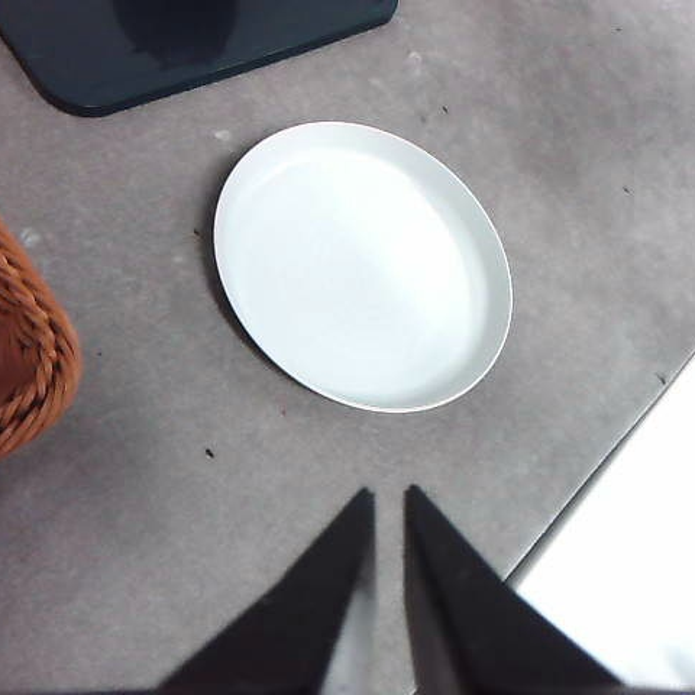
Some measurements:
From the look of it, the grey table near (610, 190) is 0.53 m from the camera.
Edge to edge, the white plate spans 0.19 m.
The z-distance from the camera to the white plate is 0.40 m.
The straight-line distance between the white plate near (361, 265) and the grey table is 0.25 m.
